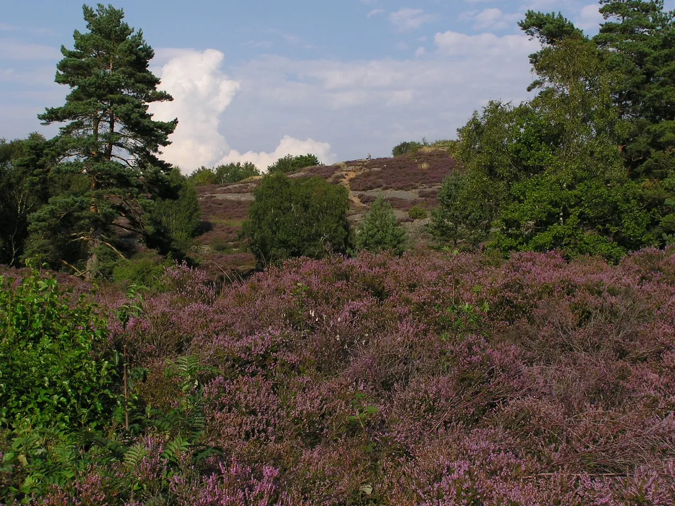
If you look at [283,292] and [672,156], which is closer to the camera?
[283,292]

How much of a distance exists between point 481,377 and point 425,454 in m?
1.13

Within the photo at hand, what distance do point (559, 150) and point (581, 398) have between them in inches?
642

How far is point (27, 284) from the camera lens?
3.46 meters

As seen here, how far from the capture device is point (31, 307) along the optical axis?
10.8 feet

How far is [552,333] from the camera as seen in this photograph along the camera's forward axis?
4695 millimetres

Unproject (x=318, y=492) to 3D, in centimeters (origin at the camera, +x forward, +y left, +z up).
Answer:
(249, 9, -116)

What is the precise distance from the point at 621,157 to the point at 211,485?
22.9 m

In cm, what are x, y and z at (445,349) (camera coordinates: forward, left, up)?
(404, -85, -76)

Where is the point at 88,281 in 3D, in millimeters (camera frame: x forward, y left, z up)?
(15844, 7699, -885)

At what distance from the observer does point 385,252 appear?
6.86m

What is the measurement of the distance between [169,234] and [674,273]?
2213 cm

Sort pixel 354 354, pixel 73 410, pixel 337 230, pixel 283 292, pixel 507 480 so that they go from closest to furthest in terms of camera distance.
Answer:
pixel 507 480
pixel 73 410
pixel 354 354
pixel 283 292
pixel 337 230

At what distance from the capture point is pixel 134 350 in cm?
389

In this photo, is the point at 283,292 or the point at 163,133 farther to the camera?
the point at 163,133

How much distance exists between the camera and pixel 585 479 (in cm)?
258

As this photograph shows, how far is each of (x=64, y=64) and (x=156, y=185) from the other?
6.03 metres

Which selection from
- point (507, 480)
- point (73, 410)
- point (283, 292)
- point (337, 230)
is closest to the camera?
point (507, 480)

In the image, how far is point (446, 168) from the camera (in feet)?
182

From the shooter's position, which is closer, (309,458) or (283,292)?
(309,458)

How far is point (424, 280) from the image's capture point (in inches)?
220

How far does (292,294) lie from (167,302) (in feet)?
3.86

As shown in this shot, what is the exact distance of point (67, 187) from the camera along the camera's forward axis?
28.0 m
